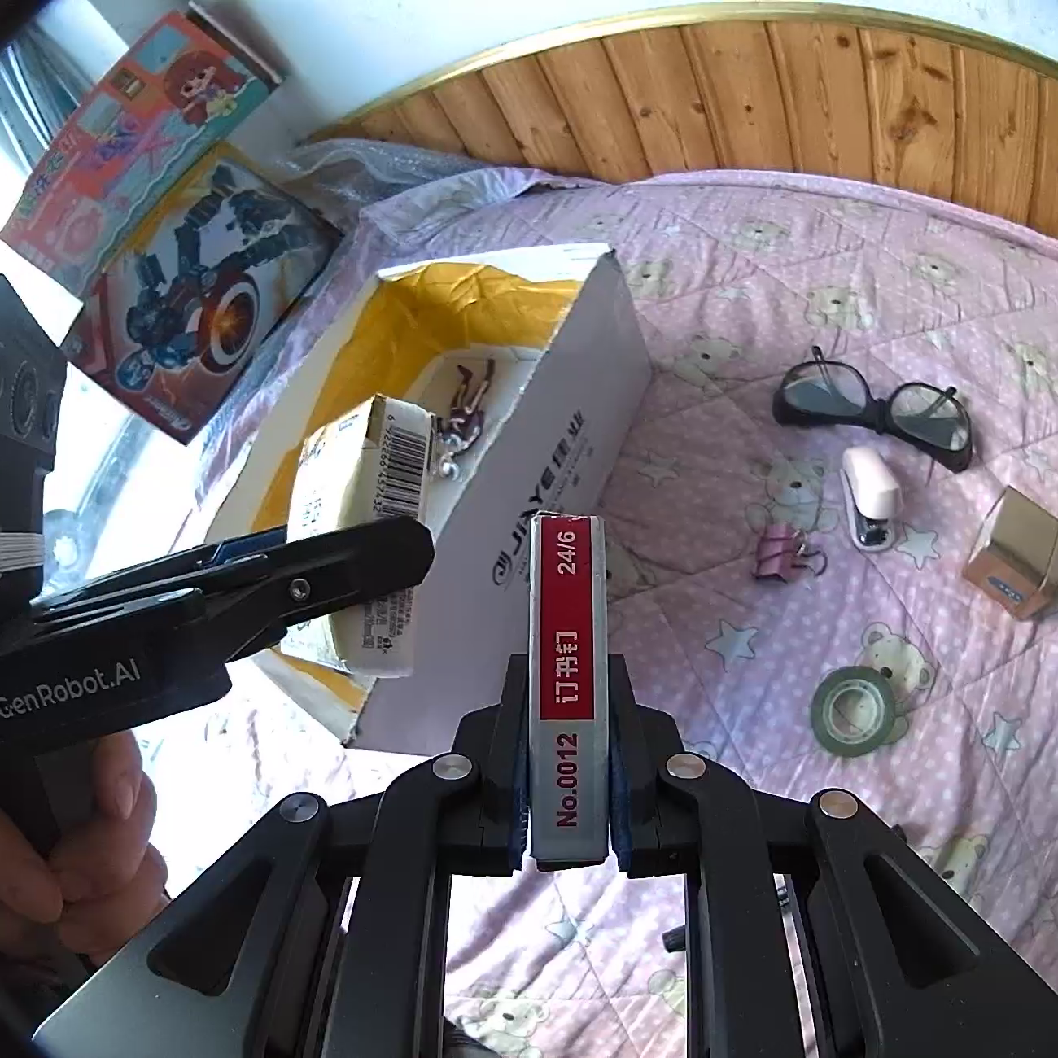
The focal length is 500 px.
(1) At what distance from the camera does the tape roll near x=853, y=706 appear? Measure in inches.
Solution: 8.8
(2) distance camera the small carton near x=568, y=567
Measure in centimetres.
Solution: 10.0
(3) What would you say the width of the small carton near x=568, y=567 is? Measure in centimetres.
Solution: 1.5
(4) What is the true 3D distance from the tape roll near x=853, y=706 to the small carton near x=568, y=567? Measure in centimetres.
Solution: 21.5
